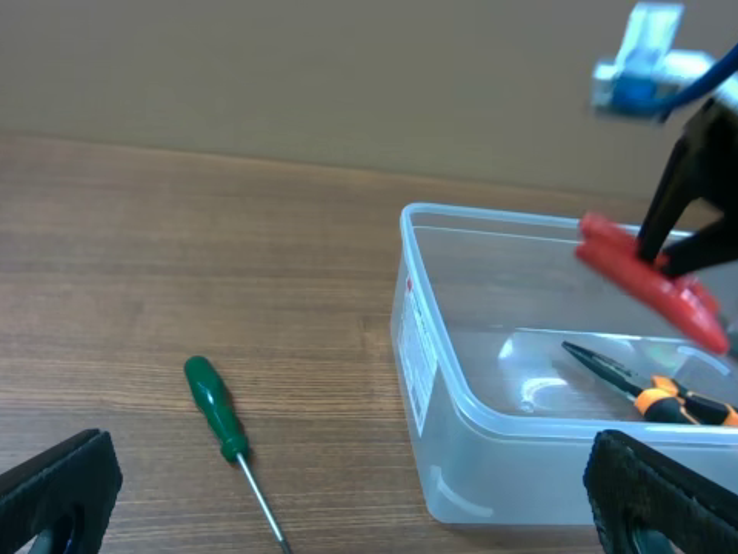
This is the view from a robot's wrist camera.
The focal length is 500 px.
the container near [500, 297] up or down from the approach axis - Down
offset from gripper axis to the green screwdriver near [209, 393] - Left by 8.4 centimetres and down by 11.2 centimetres
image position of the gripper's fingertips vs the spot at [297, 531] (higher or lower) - Higher
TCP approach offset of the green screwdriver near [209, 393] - 15.6 centimetres
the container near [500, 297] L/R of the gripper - Right
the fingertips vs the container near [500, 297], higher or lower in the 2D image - Lower
